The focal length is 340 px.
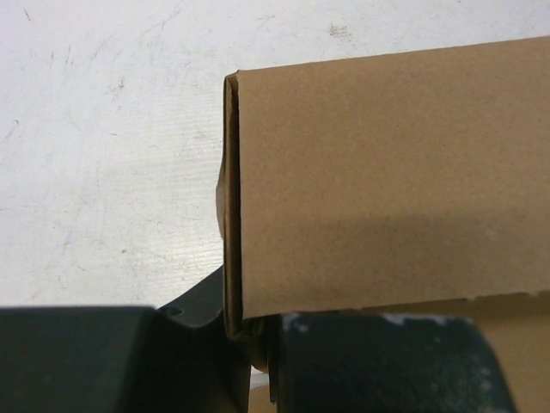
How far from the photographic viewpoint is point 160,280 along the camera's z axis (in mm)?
245

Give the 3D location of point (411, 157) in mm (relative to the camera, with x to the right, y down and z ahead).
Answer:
(27, -10, 66)

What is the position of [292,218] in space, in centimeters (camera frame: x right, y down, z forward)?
(0.4, 0.2, 6.1)

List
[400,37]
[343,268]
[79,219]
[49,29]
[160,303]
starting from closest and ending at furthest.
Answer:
[343,268]
[160,303]
[79,219]
[400,37]
[49,29]

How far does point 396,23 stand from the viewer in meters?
0.287

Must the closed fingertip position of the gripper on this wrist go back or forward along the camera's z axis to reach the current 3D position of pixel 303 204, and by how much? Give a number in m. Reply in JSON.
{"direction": "back", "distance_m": 0.087}

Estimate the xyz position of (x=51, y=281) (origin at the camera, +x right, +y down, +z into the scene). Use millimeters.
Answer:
(-166, 54, 251)

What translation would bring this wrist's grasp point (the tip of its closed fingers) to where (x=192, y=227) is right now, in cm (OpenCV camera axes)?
(-5.5, -0.4, 10.4)

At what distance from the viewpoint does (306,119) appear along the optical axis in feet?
0.232

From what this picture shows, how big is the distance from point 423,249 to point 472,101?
1.37 inches

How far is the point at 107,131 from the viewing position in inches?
11.06

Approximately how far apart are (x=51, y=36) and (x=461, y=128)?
375mm

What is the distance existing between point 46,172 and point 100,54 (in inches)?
4.59

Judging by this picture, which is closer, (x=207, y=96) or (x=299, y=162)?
(x=299, y=162)

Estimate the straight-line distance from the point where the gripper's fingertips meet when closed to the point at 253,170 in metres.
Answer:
0.087

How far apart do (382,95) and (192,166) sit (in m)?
0.213

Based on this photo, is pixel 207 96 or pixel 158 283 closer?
pixel 158 283

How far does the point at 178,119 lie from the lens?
0.279 meters

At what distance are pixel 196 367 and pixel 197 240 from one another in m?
0.208

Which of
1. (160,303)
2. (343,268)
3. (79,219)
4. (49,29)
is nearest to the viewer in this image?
(343,268)

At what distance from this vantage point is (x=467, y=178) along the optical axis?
0.212ft

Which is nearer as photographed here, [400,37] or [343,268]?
[343,268]

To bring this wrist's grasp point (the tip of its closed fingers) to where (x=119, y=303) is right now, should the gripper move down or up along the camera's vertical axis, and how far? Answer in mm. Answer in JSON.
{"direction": "down", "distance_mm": 50}

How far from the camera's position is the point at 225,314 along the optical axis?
69 millimetres

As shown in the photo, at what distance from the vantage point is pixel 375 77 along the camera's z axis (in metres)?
0.075

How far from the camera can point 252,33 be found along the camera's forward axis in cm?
29.5

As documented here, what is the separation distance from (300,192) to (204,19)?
301 mm
